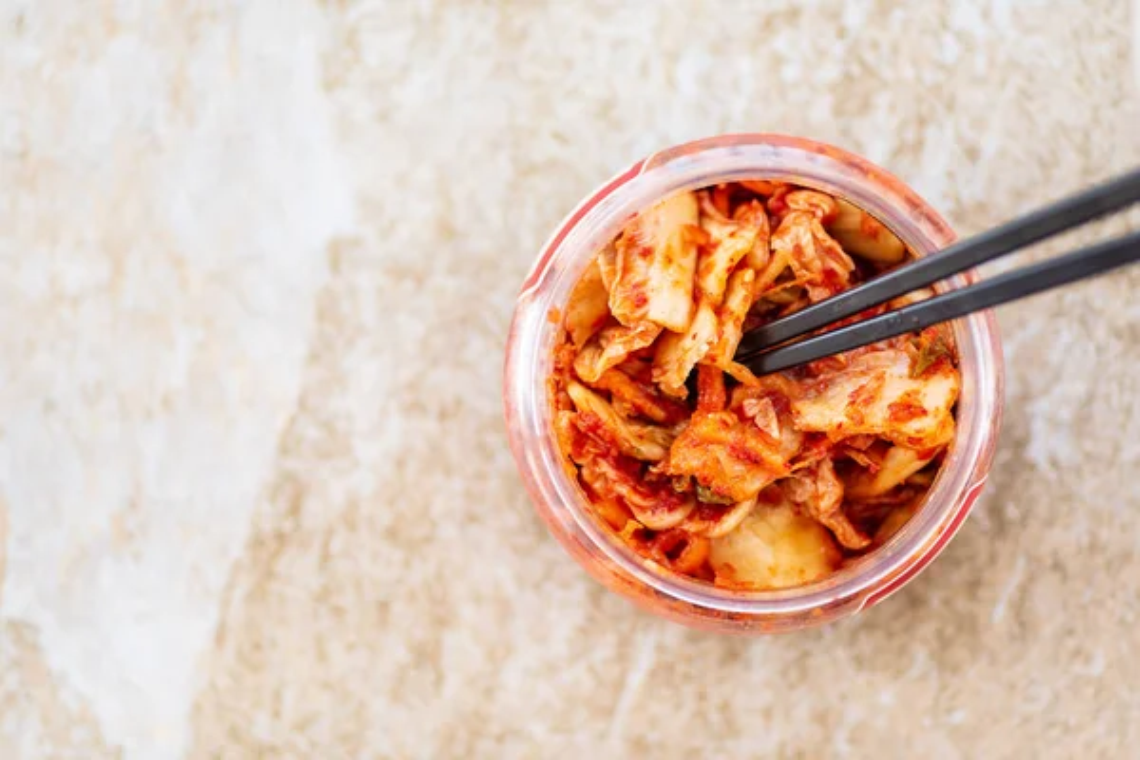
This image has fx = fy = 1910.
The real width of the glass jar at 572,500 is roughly 10.0 cm.
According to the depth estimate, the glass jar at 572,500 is 38.9 cm from the camera.
